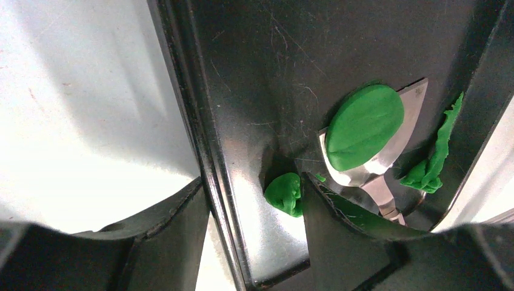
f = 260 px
How far must I translate sideways so my jaws align with the matte black tray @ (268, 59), in centimeters?
0.7 cm to the right or so.
how far forward along the gripper's axis is the matte black tray relative to the finger tips
Answer in centimeters.
It's 3.2 cm.
